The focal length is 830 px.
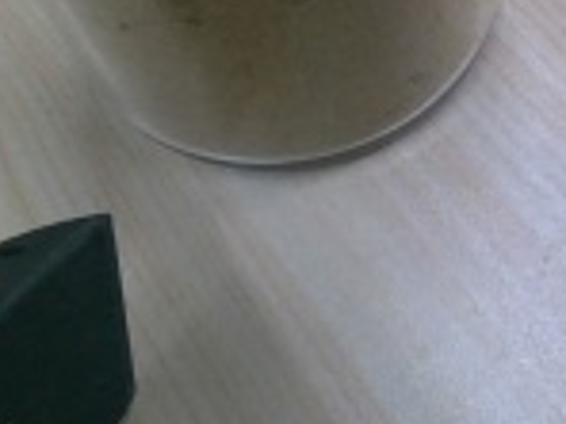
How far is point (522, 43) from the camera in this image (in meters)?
0.14

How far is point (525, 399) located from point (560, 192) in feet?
0.11

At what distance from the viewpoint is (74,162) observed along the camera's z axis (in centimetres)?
14.6

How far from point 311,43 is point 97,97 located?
5.1 centimetres

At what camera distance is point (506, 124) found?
13.6cm

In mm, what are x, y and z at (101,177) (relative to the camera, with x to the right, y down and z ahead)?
(-28, -6, 144)

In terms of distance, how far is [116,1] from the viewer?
11.3cm

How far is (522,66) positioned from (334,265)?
0.160 feet

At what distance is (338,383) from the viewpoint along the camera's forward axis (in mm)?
121

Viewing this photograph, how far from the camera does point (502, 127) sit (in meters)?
0.14

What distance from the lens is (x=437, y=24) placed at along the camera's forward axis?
123mm

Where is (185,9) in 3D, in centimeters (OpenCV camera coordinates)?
(-1.2, -2.6, 10.9)

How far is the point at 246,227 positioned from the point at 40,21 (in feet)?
0.19

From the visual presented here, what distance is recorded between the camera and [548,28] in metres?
0.14

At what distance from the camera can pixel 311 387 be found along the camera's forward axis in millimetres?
122

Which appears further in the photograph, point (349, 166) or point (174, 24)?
point (349, 166)

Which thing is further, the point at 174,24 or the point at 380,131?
the point at 380,131

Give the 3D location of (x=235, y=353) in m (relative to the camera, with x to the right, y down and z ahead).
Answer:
(-0.006, 0.021, 0.126)
